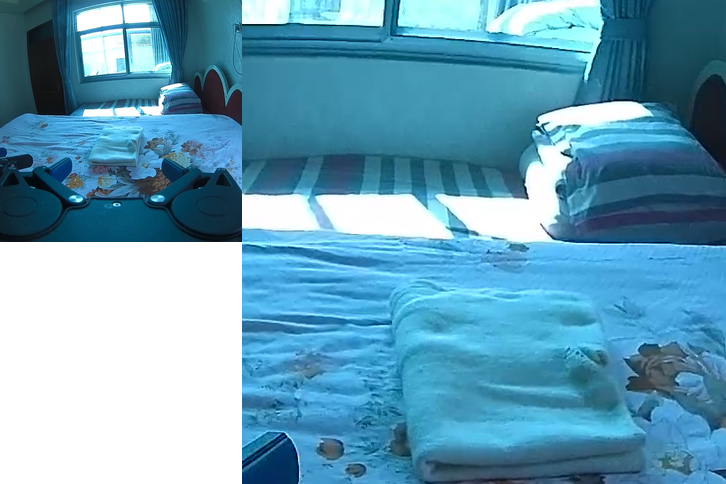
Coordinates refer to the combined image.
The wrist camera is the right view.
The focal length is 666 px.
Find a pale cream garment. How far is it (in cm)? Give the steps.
Pixel: (509, 381)
Edge pixels: (399, 384), (621, 373)
Size in pixels = √((621 − 399)² + (384 − 373)²) = 222 px
Actual size ≈ 18.9 cm
Depth = focal length × actual size / size in pixels = 666 × 18.9 / 222 = 56.7 cm
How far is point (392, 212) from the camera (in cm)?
187.6
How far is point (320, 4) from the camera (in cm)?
224.1
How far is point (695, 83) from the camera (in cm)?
235.8
